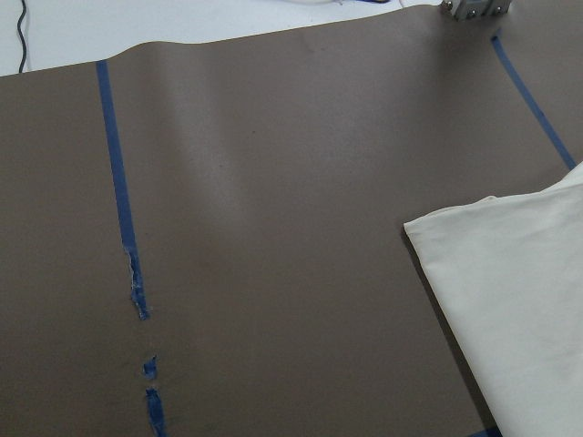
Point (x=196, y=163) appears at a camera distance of 37 cm.
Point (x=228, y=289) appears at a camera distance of 32 cm.
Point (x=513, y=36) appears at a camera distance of 46 cm.
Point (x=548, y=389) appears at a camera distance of 31 cm.
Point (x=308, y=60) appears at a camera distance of 43 cm.
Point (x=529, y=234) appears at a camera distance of 36 cm.
